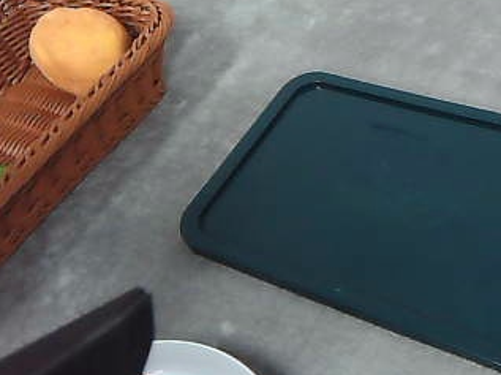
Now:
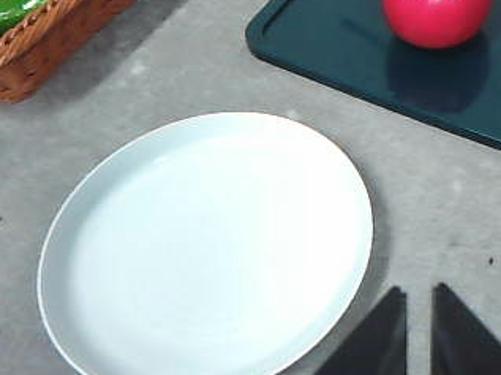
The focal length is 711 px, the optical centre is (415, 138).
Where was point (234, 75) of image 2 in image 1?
[167, 278]
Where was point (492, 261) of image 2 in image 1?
out of view
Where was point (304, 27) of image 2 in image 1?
[247, 208]
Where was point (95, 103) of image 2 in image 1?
[16, 329]
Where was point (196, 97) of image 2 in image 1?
hidden
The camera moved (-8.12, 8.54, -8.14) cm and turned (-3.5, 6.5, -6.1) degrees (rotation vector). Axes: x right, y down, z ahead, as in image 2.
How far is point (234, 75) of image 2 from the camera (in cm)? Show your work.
Same point in image 1: (167, 278)
Lens distortion: small
Corrected for the turn = (167, 278) rotated by (3.5, -6.5, 6.1) degrees = (63, 207)
Parallax in x = 63 - 234 = -171 px
Pixels from centre = 63 - 415 = -352 px
Depth = (focal length × move right - pixels from centre × move ahead) / parallax = (711 × (-8.12) - (-352) × (-8.14)) / (-171) = (-5773.32 - 2865.28) / (-171) = -8638.6 / (-171) = 50.5 cm
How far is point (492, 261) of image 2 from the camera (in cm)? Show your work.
Same point in image 1: out of view, so can't triangulate
Estimated depth ≈ 41.2 cm
